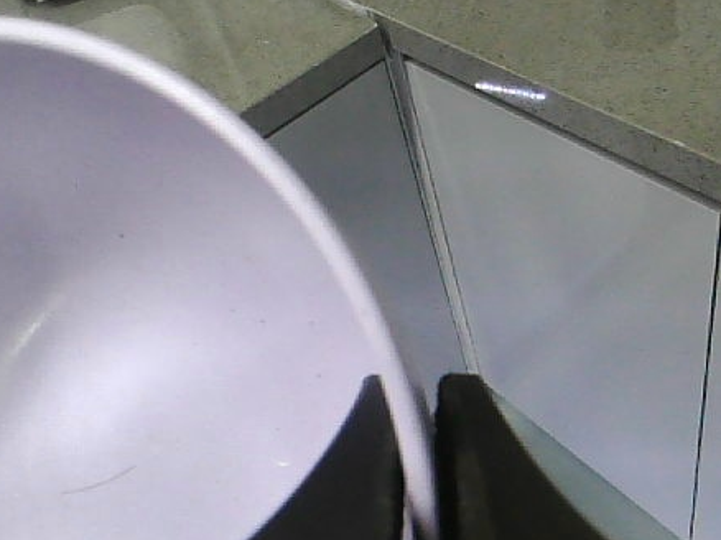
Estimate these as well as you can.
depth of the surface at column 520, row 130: 766 mm
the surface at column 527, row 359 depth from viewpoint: 1118 mm
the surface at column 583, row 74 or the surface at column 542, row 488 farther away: the surface at column 583, row 74
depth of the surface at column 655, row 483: 1039 mm
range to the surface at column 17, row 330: 167 mm
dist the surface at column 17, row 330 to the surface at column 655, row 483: 1014 mm
